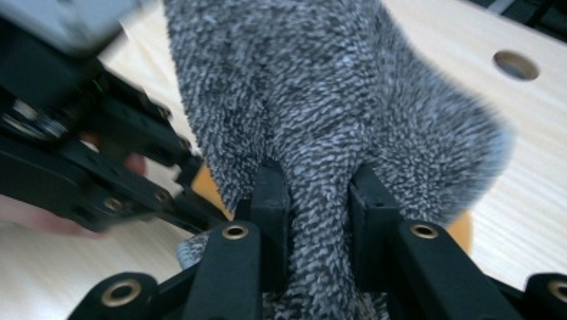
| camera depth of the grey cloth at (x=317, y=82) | 9.0 centimeters |
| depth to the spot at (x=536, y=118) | 30.7 centimeters |
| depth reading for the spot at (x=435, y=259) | 6.0 centimeters |
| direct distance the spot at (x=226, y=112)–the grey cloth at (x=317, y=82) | 2.8 centimeters |
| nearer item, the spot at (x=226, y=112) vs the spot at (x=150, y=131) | the spot at (x=226, y=112) |
